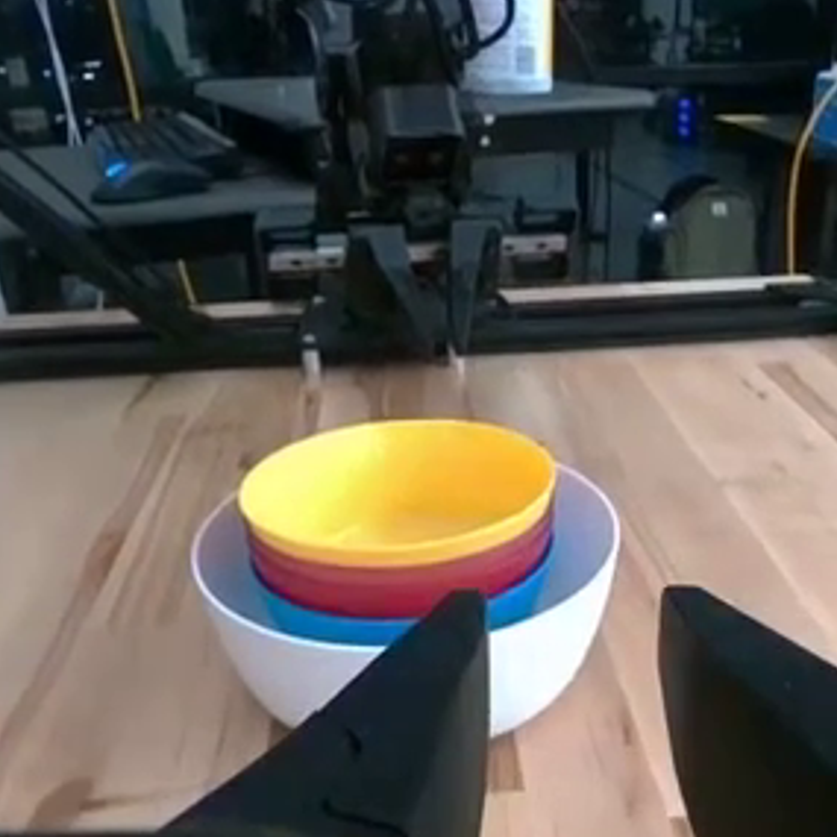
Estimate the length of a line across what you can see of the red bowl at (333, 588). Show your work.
Real size ~ 9.7 cm
Edges: (265, 584), (540, 559)
Size in the image = sqrt((540 - 265)**2 + (584 - 559)**2) = 276 px
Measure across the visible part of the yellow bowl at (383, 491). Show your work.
Real size ~ 11.8 cm
Edges: (239, 493), (550, 493)
Size in the image = 550 - 239 = 311 px
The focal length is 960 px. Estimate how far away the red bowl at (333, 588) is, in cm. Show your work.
Depth = focal length * real size / size in the image = 960 * 9.7 / 276 = 33.7 cm
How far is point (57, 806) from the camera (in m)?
0.316
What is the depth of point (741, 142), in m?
3.303
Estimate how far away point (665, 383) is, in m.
0.674
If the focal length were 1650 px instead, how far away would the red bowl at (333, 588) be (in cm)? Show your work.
Depth = focal length * real size / size in the image = 1650 * 9.7 / 276 = 58.0 cm
